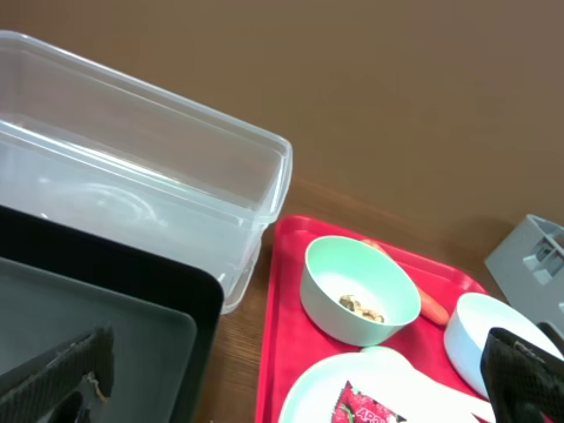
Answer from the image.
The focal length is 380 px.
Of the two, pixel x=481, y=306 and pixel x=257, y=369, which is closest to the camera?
Pixel x=257, y=369
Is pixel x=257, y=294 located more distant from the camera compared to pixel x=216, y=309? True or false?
True
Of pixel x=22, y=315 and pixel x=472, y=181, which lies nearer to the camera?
Pixel x=22, y=315
